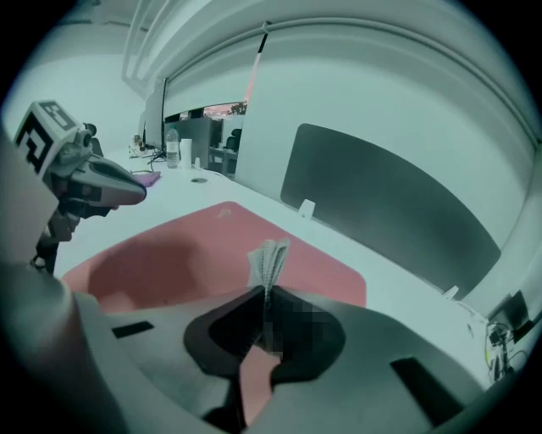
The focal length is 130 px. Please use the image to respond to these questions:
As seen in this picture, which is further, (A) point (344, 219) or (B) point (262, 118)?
(B) point (262, 118)

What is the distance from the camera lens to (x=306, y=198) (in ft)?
1.178

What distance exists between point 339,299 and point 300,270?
8.1cm

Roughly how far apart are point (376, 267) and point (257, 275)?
31.5cm

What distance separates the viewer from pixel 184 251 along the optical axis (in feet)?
0.621

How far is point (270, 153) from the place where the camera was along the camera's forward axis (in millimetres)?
652

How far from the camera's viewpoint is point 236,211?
1.068 ft

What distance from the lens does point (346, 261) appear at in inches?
10.09

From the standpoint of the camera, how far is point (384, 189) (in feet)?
0.784

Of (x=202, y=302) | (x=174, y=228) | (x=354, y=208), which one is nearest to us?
(x=202, y=302)

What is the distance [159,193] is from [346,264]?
544 mm

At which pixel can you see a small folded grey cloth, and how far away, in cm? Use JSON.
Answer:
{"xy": [268, 259], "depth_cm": 11.2}

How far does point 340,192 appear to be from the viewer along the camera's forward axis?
302mm

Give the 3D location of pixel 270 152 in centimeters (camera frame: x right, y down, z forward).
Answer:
(-0.2, -37.3, 64.8)

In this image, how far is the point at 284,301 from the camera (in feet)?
0.277

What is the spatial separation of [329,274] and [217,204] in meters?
0.314

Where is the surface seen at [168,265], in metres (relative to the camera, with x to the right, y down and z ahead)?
(-0.157, 0.068, 0.159)
